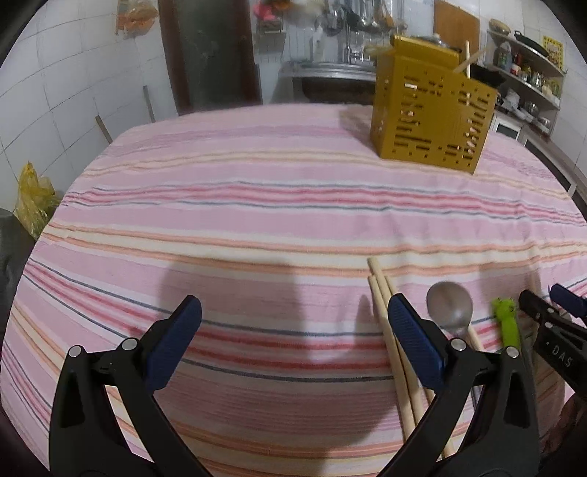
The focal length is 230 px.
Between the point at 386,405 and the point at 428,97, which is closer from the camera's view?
the point at 386,405

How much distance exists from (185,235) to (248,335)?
101 millimetres

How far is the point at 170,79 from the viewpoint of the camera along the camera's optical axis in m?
1.175

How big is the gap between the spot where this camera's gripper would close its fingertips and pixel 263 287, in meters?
0.023

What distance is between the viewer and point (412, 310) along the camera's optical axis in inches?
3.39

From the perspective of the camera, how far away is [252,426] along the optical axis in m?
0.085

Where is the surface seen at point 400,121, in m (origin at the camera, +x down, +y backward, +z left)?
(-0.128, -0.215, -0.122)

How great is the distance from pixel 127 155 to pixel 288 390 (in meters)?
0.406

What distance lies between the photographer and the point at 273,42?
1.038 m

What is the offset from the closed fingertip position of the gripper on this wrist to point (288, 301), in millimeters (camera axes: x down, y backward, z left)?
(8, -7, 3)

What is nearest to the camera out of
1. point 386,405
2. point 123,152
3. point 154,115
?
point 386,405

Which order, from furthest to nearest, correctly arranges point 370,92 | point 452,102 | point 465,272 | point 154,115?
1. point 154,115
2. point 370,92
3. point 452,102
4. point 465,272

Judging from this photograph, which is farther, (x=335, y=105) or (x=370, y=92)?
(x=370, y=92)

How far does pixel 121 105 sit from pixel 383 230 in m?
1.672

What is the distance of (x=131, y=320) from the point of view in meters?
0.123

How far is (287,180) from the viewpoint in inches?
8.63

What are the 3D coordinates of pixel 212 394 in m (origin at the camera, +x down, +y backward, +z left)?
(0.089, -0.097, 0.045)

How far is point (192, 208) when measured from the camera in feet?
0.646

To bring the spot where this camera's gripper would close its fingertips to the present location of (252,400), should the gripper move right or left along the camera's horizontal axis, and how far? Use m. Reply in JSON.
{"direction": "left", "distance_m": 0.021}

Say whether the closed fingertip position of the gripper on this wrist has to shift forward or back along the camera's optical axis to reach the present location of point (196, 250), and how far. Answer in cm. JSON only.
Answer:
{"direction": "forward", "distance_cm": 3.4}

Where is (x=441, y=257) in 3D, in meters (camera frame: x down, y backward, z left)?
(0.019, -0.151, -0.116)

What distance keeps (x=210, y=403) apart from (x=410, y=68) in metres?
0.322

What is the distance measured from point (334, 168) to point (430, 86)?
151 millimetres

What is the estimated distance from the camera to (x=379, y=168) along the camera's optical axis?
0.232 m

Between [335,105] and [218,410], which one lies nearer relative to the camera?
[218,410]

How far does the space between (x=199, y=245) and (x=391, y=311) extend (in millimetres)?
143

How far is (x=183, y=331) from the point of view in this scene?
8.5 centimetres
